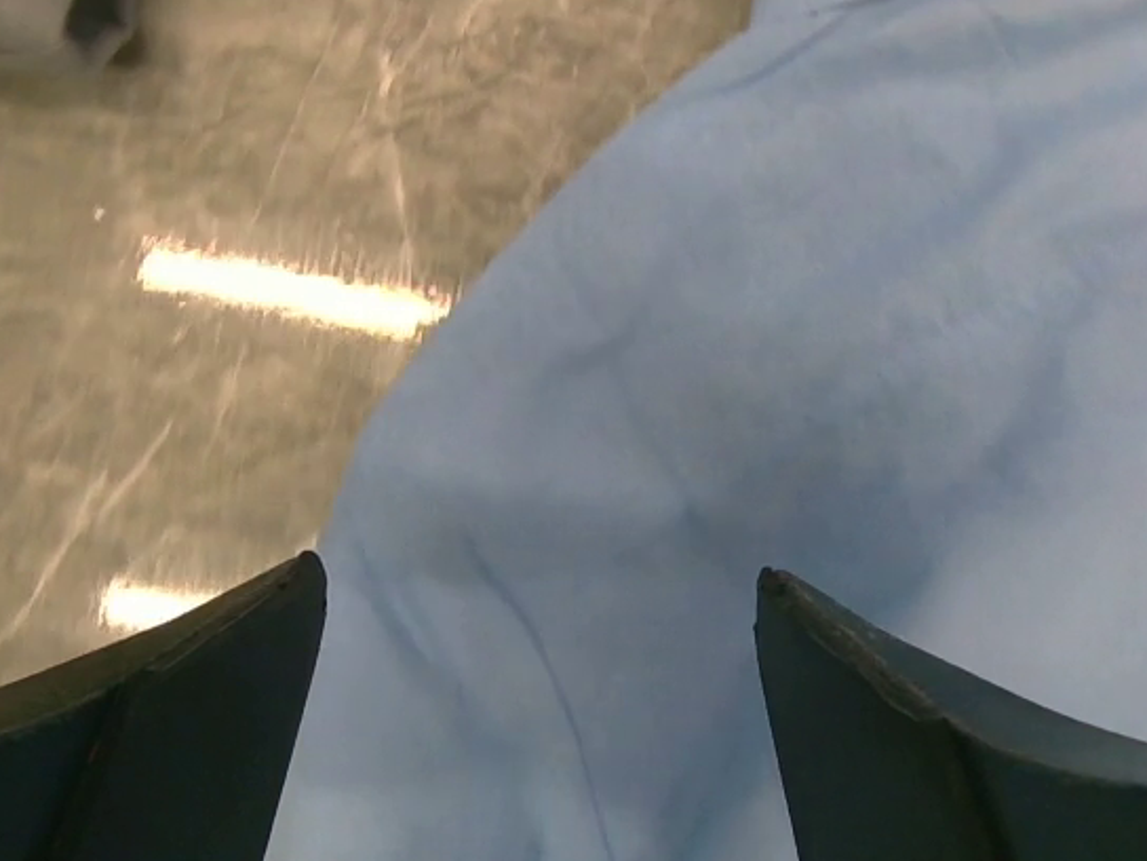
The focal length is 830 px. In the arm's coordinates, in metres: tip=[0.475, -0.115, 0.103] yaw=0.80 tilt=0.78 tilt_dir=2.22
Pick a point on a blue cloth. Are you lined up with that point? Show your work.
Blue cloth: pixel (880, 321)
Spot straight below the gripper: (507, 519)
Error right in the image ~ 0.104 m
Error up in the image ~ 0.055 m
Image right, in the arm's axes = (cos(yaw), sin(yaw)) = (cos(0.80), sin(0.80)) = (0.697, 0.717)
Image up, in the arm's axes = (-sin(yaw), cos(yaw)) = (-0.717, 0.697)
Move = error right * image right + error up * image up = 0.104 * (0.697, 0.717) + 0.055 * (-0.717, 0.697) = (0.033, 0.113) m
Target = tip + move = (0.475, -0.115) + (0.033, 0.113) = (0.508, -0.002) m
Distance to move = sqrt(0.033**2 + 0.113**2) = 0.118 m
Lined up (within 0.02 m)? 0.118 >= 0.02, so no
